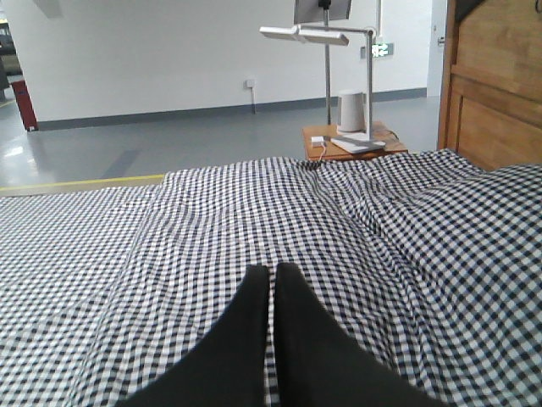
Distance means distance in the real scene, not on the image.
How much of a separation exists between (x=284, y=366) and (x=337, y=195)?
1154 mm

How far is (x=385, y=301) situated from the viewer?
2.516ft

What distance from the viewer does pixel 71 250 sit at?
1137 millimetres

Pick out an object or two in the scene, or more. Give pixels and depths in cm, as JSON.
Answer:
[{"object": "white lamp", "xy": [326, 34], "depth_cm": 136.8}]

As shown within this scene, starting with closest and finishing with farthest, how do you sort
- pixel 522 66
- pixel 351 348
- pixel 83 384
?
pixel 351 348 < pixel 83 384 < pixel 522 66

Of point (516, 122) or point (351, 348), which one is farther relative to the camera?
point (516, 122)

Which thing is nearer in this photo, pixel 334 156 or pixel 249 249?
pixel 249 249

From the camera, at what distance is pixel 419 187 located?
123.6 cm

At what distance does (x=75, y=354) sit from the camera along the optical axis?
0.77 m

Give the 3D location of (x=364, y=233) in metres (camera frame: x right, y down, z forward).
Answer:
(0.223, 0.108, 1.023)

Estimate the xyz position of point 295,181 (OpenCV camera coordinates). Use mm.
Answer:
(65, -25, 1229)

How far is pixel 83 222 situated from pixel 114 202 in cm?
15.1

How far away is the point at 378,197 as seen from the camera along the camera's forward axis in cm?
111.0

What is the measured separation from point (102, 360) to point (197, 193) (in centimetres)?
68.5

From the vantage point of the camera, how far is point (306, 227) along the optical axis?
96.1 cm

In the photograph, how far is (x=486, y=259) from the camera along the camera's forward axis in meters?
0.72

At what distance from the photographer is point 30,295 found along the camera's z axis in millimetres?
961

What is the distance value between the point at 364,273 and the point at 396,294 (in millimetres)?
69
